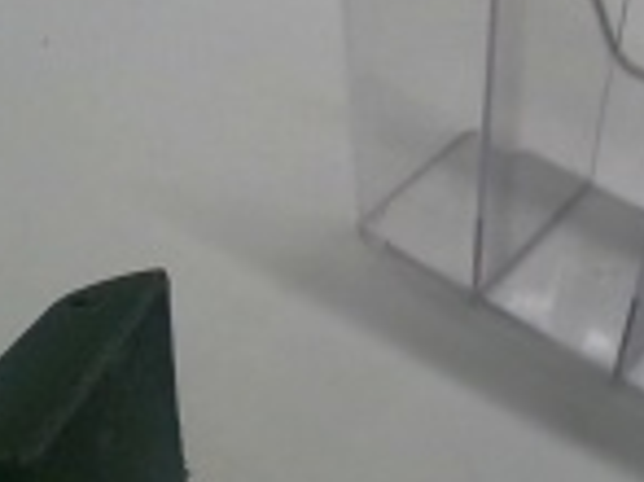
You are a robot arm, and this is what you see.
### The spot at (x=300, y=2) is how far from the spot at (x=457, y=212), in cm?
15.3 centimeters

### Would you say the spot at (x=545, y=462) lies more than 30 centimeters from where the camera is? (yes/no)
no

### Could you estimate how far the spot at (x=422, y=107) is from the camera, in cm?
21.5 centimeters

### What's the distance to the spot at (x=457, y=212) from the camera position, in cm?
22.9 centimeters

